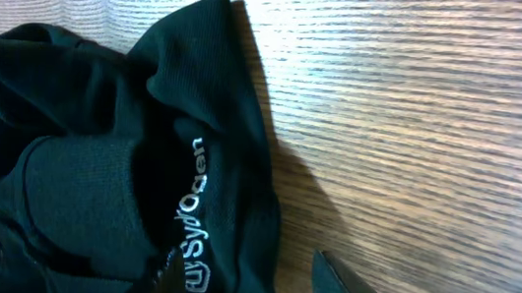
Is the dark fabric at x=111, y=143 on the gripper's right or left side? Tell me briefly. Easy: left.
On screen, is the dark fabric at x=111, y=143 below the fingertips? No.
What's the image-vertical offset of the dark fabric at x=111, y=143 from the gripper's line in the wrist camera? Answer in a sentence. Jog 2.9 cm up.
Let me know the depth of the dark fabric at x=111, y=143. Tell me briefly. Around 10.4 cm.
